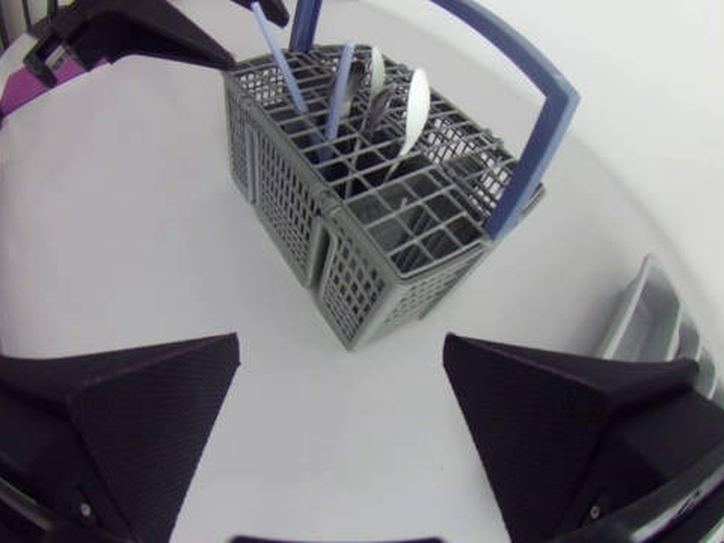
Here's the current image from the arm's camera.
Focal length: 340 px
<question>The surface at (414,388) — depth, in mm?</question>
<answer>248 mm</answer>
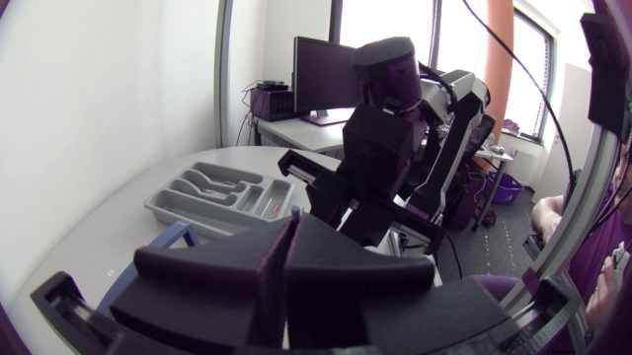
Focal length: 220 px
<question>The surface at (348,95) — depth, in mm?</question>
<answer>1543 mm</answer>
